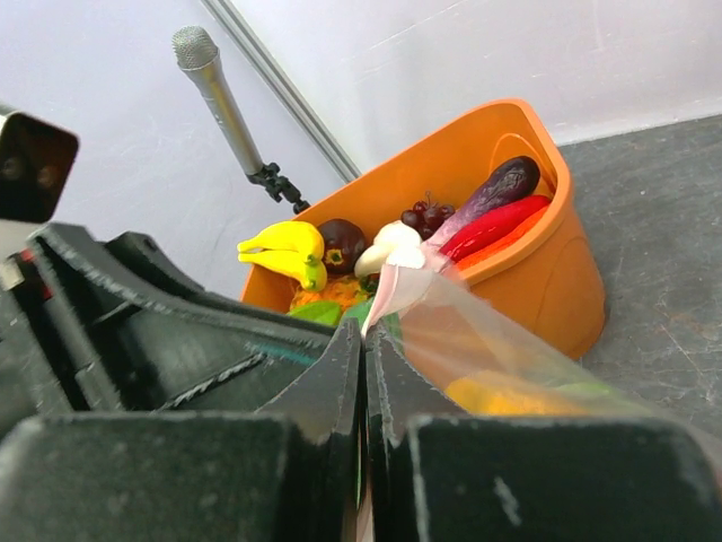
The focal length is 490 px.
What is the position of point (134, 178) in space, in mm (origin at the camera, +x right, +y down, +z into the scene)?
(-368, -150, 797)

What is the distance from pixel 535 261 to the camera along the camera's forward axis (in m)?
0.37

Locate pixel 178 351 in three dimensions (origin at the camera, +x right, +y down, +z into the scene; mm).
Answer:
(-66, 29, 176)

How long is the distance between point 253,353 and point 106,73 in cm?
77.1

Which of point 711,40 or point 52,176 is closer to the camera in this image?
point 52,176

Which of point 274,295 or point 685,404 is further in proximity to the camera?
point 274,295

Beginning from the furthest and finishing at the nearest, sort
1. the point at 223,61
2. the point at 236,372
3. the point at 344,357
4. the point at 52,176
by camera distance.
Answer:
the point at 223,61 > the point at 52,176 > the point at 236,372 > the point at 344,357

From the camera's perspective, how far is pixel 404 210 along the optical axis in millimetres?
628

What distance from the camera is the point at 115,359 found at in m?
0.17

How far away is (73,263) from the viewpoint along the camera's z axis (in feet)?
0.55

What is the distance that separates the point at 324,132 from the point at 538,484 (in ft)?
3.38

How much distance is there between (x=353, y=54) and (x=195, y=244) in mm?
426

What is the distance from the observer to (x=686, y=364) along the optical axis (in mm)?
391

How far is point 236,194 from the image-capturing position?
0.91 meters

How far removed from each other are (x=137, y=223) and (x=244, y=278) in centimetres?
21.1

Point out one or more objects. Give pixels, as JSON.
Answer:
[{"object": "pink strip", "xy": [386, 302]}]

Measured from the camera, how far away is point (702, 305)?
0.42 m

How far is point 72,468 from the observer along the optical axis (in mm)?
32
